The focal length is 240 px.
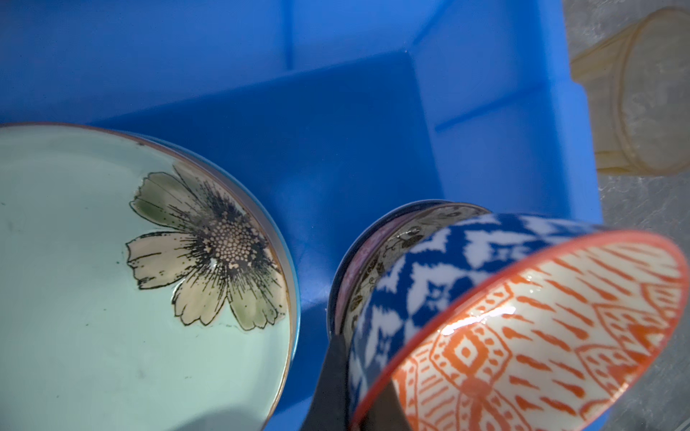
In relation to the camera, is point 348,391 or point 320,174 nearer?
point 348,391

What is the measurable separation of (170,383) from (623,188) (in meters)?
0.426

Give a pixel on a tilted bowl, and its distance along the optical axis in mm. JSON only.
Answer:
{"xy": [541, 328], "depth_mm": 109}

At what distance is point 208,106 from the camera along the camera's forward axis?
157 millimetres

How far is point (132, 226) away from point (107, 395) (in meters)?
0.087

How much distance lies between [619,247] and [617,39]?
12.2cm

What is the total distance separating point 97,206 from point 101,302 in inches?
1.88

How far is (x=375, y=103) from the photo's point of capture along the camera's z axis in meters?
0.182

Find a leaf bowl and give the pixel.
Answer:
(407, 235)

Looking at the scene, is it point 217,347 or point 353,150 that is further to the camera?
point 353,150

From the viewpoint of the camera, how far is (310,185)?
6.95 inches

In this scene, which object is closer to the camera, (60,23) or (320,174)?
(60,23)

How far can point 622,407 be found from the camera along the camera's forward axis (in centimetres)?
28.6

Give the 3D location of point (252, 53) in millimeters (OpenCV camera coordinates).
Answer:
(-51, -78, 128)

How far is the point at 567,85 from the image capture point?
106mm

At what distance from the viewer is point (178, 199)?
13.0cm

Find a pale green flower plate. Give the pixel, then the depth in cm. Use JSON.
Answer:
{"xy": [93, 279], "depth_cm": 12.7}

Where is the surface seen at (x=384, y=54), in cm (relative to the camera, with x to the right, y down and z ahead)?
(2.6, -10.9, 17.9)

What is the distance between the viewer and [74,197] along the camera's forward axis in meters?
0.119

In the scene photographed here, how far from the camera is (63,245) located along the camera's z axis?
0.122 metres
